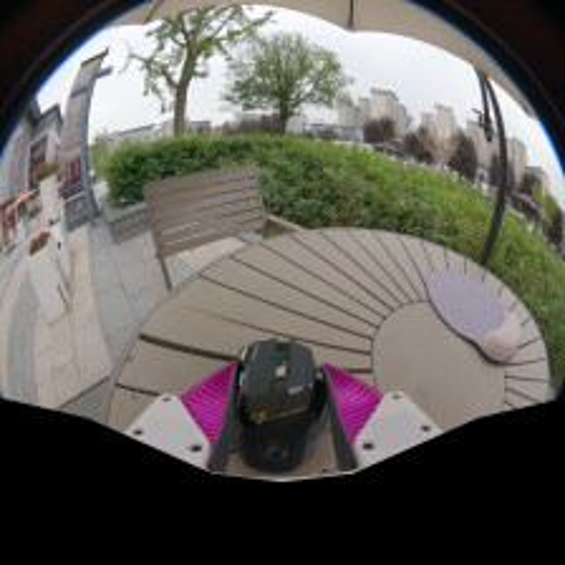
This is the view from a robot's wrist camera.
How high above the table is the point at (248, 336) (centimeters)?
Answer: 0.0 centimeters
